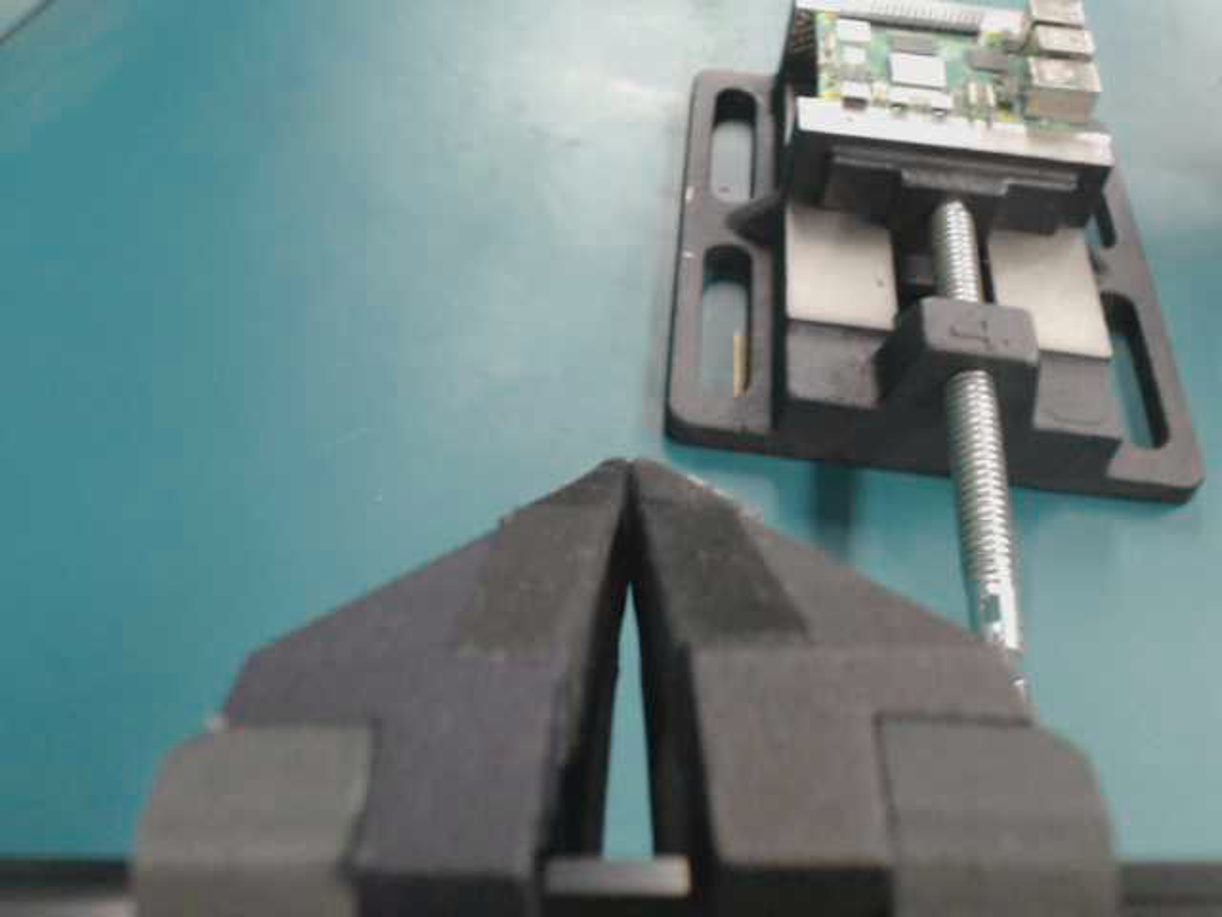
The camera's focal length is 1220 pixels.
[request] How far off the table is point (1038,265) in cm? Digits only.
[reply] 2.9
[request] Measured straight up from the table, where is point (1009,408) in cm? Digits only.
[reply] 3.3
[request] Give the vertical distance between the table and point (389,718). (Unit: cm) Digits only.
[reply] 22.1
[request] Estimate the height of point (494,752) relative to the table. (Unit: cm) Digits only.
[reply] 22.2
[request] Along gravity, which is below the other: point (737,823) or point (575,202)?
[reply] point (575,202)
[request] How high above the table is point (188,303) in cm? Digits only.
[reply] 0.0
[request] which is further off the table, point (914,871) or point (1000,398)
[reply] point (914,871)
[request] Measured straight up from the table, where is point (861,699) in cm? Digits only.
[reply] 22.3
